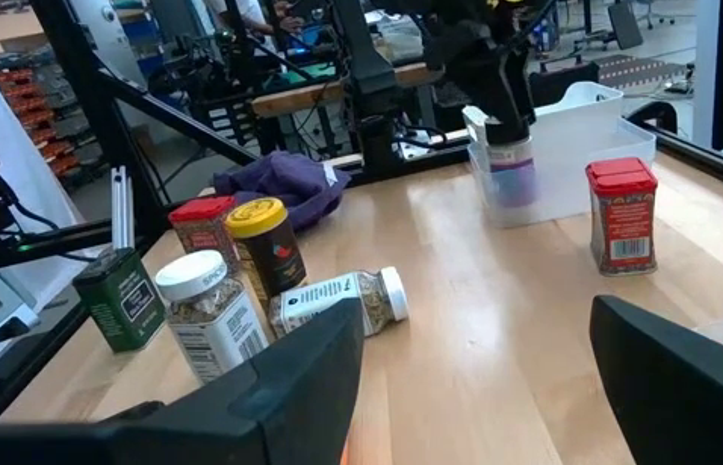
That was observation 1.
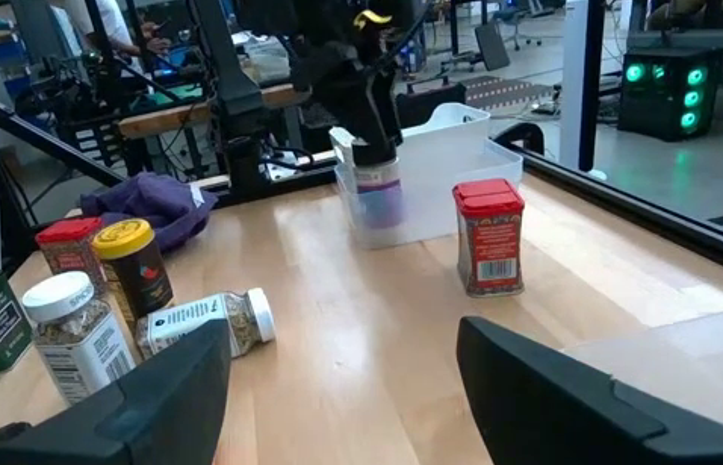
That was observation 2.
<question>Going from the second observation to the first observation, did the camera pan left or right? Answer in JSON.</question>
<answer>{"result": "left"}</answer>
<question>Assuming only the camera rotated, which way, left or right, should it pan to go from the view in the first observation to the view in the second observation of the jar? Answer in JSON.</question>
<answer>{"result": "right"}</answer>
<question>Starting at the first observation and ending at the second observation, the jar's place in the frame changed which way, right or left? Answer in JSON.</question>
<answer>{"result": "left"}</answer>
